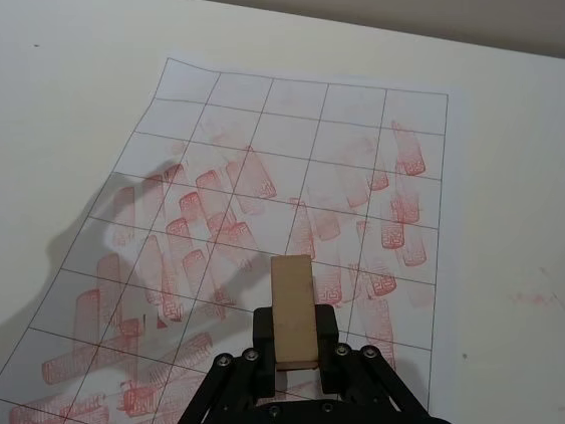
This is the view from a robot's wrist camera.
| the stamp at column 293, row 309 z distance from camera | 163 mm. |
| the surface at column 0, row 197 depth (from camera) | 244 mm. |
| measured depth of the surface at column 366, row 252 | 215 mm. |
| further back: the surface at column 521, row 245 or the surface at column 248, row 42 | The surface at column 248, row 42. |
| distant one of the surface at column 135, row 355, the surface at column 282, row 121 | The surface at column 282, row 121. |
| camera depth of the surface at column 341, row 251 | 216 mm. |
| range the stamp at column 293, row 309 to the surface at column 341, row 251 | 63 mm. |
